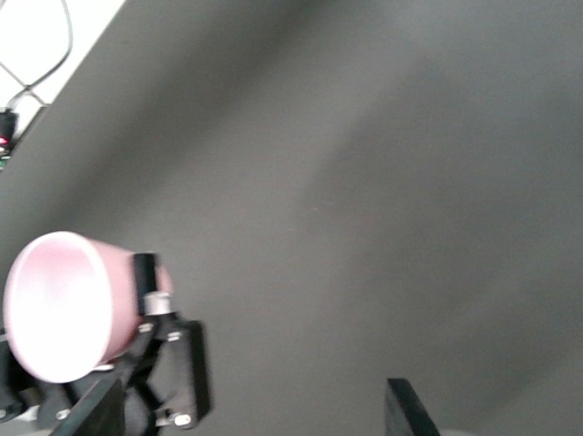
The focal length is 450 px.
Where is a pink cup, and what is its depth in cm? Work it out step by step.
Position in the image: (65, 305)
Edge pixels: (63, 231), (76, 379)
Span in the image = sqrt((76 - 63)^2 + (379 - 231)^2) = 149 px
Actual span ≈ 8.9 cm
Distance = focal length * actual span / span in the image = 450 * 8.9 / 149 = 26.9 cm
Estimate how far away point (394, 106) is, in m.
0.567
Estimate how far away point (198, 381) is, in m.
0.268
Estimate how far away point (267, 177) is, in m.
0.608
